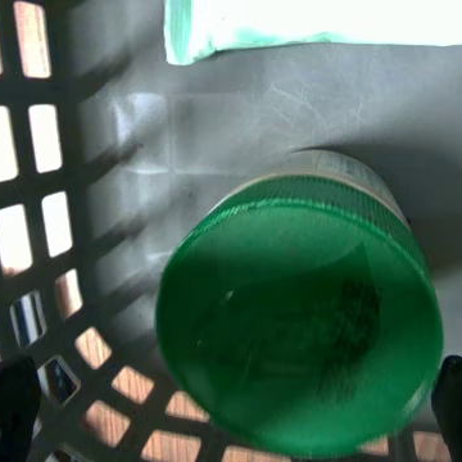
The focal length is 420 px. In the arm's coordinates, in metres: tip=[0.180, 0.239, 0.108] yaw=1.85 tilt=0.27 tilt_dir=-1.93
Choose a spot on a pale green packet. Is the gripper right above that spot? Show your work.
Pale green packet: pixel (211, 26)
Where the gripper would land: (235, 361)
Gap right in the picture ≈ -0.023 m
Gap up in the picture ≈ 0.086 m
Picture right, in the arm's axes = (cos(yaw), sin(yaw)) = (cos(1.85), sin(1.85)) = (-0.276, 0.961)
Picture up, in the arm's axes = (-sin(yaw), cos(yaw)) = (-0.961, -0.276)
Move = gap right · picture right + gap up · picture up = -0.023 · (-0.276, 0.961) + 0.086 · (-0.961, -0.276) = (-0.076, -0.046) m
Target = tip + move = (0.180, 0.239) + (-0.076, -0.046) = (0.104, 0.193) m
Distance to move = √((-0.076)² + (-0.046)²) = 0.089 m
Lined up (within 0.02 m)? 0.089 ≥ 0.02, so no
